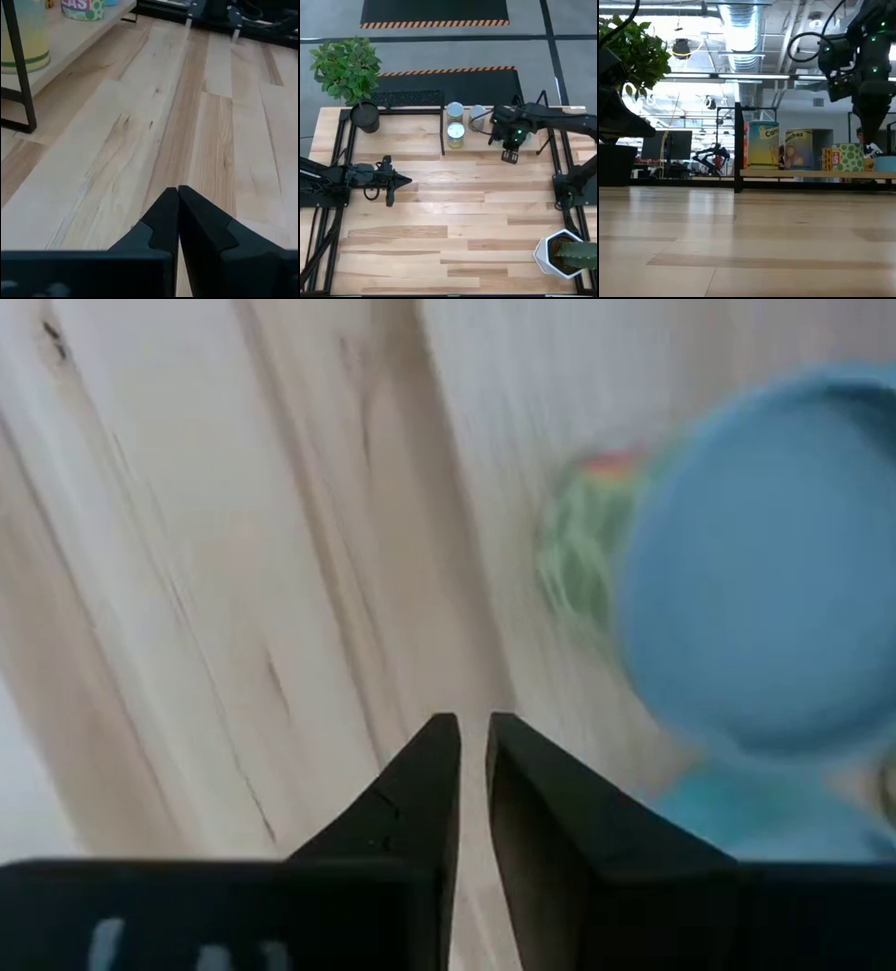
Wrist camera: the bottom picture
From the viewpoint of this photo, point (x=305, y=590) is 0.195m away.
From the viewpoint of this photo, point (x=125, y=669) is 0.196m away.
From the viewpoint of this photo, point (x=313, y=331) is 0.177m away.
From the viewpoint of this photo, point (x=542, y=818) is 0.075m away.
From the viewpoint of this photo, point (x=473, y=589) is 0.200m away.
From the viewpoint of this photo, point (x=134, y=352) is 0.174m away.
